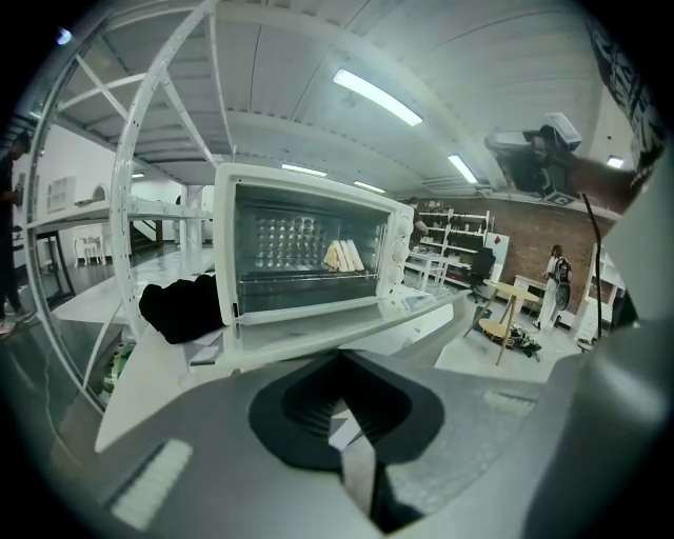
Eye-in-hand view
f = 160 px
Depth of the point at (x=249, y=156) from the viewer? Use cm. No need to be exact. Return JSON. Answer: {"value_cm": 355}
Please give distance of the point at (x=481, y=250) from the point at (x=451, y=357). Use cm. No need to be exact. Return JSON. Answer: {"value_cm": 291}
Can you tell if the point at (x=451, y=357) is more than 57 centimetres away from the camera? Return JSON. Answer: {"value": true}
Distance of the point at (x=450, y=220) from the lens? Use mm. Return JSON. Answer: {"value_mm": 3561}
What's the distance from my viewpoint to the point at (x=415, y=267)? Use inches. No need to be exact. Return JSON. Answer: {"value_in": 96}
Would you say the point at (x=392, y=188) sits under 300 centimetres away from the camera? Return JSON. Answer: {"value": false}
